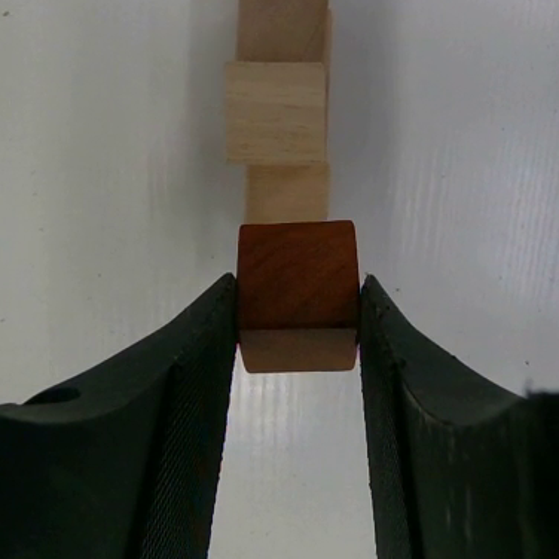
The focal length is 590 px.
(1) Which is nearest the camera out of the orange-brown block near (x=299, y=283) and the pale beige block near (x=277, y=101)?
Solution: the orange-brown block
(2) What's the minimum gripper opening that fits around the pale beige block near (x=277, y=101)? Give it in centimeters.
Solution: 2.8 cm
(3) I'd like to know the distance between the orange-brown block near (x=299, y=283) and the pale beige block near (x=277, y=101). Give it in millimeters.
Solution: 58 mm
